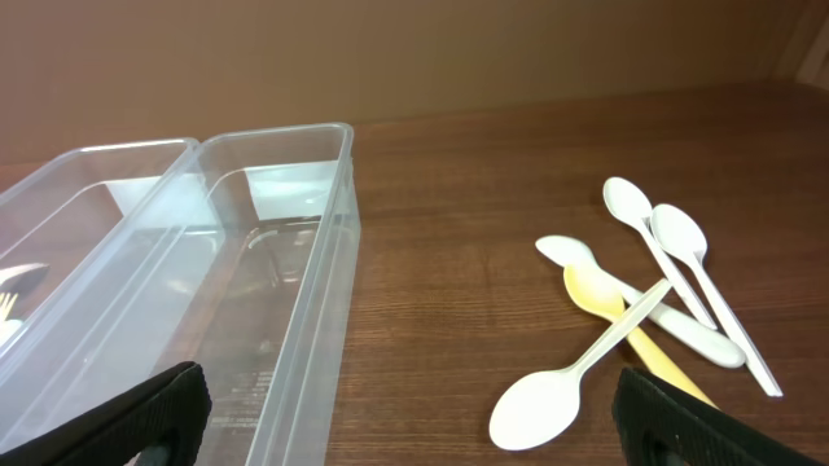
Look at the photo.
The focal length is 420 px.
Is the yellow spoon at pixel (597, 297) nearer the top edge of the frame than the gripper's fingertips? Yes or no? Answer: yes
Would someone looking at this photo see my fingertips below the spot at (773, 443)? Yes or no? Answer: no
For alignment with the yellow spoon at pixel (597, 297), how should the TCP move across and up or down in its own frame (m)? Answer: right: 0.130 m; down: 0.093 m
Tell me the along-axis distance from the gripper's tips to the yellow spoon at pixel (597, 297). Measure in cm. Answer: 17.8 cm
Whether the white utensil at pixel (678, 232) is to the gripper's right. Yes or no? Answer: yes
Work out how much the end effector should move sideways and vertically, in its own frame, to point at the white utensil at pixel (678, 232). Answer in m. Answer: right: 0.213 m; down: 0.069 m
